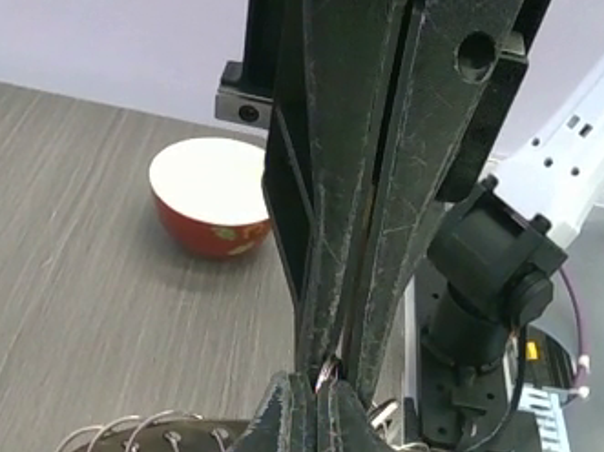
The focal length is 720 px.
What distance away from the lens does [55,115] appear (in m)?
0.723

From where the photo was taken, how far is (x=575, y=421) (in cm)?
53.4

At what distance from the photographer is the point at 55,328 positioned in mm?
520

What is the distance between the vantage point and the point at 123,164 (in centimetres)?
68.3

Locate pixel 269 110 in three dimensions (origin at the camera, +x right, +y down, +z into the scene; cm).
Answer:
(-0.9, -3.2, 20.6)

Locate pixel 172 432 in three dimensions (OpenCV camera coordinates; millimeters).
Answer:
(-86, 137, 465)

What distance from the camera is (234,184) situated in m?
0.631

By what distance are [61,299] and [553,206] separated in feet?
1.179

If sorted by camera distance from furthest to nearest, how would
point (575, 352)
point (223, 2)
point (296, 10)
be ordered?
point (223, 2) > point (575, 352) > point (296, 10)

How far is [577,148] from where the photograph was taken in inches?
17.91

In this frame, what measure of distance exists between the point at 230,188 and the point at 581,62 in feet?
1.262

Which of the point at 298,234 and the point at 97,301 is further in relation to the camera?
the point at 97,301

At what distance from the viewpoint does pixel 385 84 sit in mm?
151

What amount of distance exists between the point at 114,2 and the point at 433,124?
650 mm

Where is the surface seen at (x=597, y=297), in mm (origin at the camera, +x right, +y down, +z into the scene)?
(276, 67, 654)

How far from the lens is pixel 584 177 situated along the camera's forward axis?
450mm

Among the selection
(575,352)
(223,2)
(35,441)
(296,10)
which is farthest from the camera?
(223,2)

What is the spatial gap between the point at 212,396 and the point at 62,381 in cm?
10.2

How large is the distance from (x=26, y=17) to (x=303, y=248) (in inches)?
26.21

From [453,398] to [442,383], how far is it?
0.016m

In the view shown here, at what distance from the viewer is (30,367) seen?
1.610 ft

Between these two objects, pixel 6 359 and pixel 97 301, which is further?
pixel 97 301
